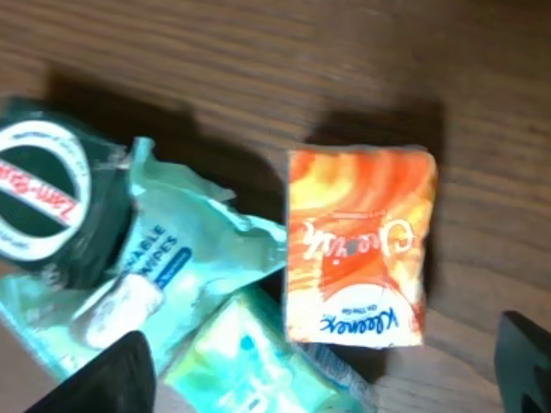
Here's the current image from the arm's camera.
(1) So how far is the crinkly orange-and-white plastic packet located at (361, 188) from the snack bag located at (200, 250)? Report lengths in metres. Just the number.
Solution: 0.063
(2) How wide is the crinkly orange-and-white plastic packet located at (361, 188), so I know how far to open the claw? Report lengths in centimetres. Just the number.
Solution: 4.9
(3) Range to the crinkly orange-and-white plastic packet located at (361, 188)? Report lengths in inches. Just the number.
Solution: 6.7
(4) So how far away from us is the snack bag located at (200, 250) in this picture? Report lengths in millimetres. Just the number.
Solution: 178
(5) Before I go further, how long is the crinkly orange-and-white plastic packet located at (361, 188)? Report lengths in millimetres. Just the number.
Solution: 72
